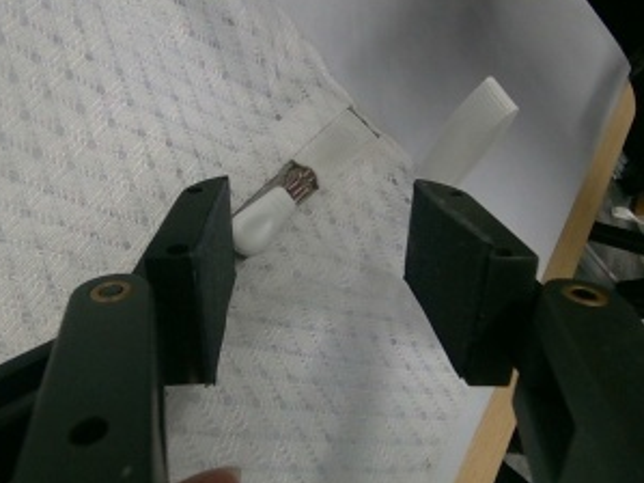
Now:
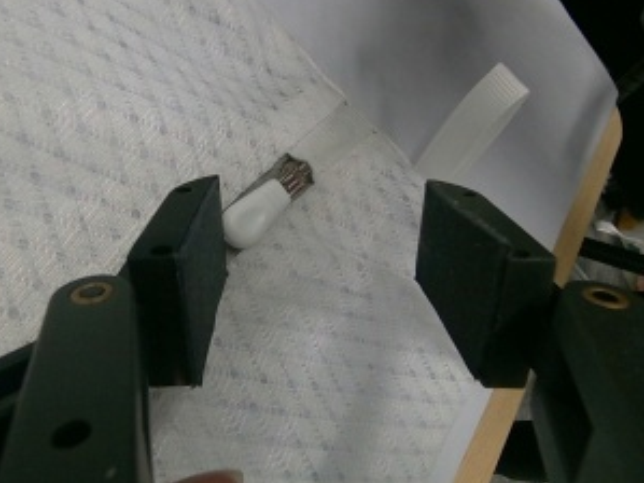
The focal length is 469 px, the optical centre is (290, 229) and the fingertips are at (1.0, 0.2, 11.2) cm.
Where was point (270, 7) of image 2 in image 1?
[281, 7]
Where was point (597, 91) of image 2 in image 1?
[611, 66]
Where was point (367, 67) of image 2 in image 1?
[378, 67]
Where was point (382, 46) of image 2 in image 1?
[391, 44]
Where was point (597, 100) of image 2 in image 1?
[612, 74]
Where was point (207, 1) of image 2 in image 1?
[221, 1]
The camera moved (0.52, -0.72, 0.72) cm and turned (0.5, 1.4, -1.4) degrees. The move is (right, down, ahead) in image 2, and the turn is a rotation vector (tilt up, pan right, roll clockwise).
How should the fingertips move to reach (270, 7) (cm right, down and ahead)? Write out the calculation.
In image 1: (281, 7)
Lens distortion: small
Without the rotation = (281, 7) rotated by (-0.5, -1.4, 1.4) degrees = (275, 12)
Disparity in x = 275 - 270 = 5 px, too small to triangulate
Estimated depth ≈ 14.8 cm
Right of the camera = (x - centre x) * depth / focal length = (270 - 290) * 14.8 / 469 = -0.6 cm
Down from the camera = (y - centre y) * depth / focal length = (7 - 229) * 14.8 / 469 = -7.0 cm
From the fingertips = (right, down, depth) - fingertips = (-0.6, -7.0, 14.8) - (1.0, 0.2, 11.2) = (-1.6, -7.2, 3.6) cm
If I closed now, would that point be between the fingertips? no
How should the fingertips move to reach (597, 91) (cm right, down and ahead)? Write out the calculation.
In image 1: (611, 66)
Lens distortion: small
Without the rotation = (611, 66) rotated by (-0.5, -1.4, 1.4) degrees = (597, 81)
Disparity in y = 81 - 91 = -10 px
Pixels from centre = 81 - 229 = -148 px
Depth = (focal length * move down - pixels from centre * move ahead) / disparity = (469 * (-0.72) - (-148) * 0.72) / (-10) = (-337.68 - (-106.56)) / (-10) = -231.12 / (-10) = 23.1 cm
Right of the camera ≈ 15.3 cm
Down from the camera ≈ -6.8 cm
From the fingertips = (right, down, depth) - fingertips = (15.3, -6.8, 23.1) - (1.0, 0.2, 11.2) = (14.3, -7.0, 11.9) cm
If I closed now, would that point be between the fingertips? no
